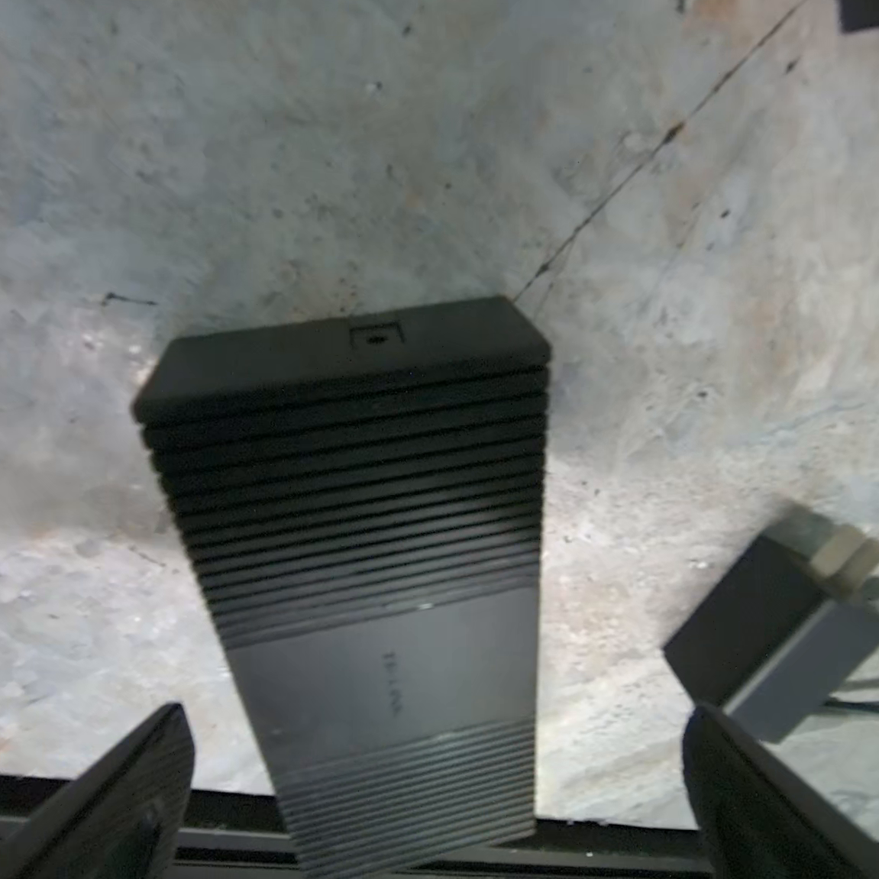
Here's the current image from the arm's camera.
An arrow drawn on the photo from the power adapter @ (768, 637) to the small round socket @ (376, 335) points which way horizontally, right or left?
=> left
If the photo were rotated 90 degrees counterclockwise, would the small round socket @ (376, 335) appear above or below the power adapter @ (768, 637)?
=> below
